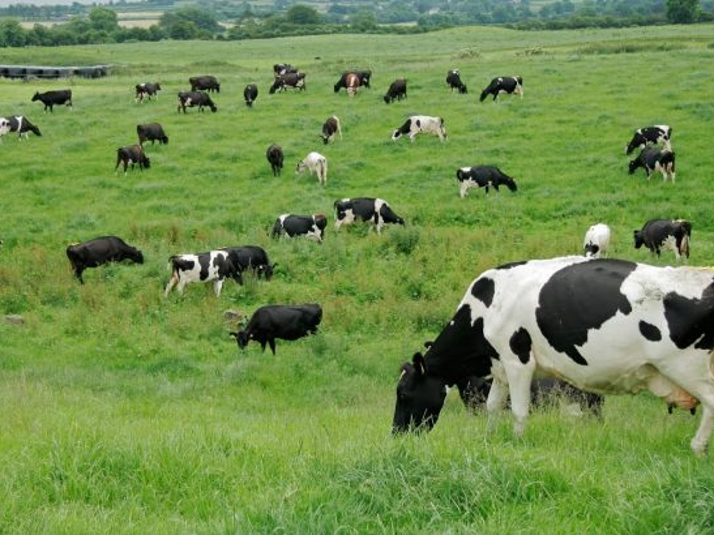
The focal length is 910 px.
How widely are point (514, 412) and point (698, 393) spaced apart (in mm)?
1817

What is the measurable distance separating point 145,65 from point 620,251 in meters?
56.0

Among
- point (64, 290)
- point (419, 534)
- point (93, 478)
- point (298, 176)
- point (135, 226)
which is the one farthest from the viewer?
point (298, 176)

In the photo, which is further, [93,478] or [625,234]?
[625,234]

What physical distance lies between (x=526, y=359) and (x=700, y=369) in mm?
1760

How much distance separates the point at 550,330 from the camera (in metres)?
9.52

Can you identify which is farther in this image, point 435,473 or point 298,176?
point 298,176

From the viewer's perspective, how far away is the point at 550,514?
6565 mm

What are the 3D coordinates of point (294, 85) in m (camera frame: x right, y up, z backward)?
(-3.14, 9.12, -45.59)

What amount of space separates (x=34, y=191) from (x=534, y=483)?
90.4 feet

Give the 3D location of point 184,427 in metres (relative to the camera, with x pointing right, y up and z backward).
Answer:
(-1.80, -1.67, -9.47)

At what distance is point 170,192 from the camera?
100 ft

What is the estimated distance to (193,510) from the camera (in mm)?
6894

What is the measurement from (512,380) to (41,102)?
42872 millimetres

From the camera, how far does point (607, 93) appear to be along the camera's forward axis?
4015 cm

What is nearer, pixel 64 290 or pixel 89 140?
pixel 64 290

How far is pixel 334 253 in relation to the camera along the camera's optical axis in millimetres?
23830

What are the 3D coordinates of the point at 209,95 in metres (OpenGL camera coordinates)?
(-7.24, 8.43, -44.46)

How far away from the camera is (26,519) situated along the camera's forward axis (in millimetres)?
6547

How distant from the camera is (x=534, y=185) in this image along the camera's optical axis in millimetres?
29445

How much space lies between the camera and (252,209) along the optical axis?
28.3 m

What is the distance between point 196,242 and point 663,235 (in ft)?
40.6

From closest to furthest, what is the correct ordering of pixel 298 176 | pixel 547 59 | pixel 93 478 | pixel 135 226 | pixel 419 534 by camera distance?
pixel 419 534 < pixel 93 478 < pixel 135 226 < pixel 298 176 < pixel 547 59
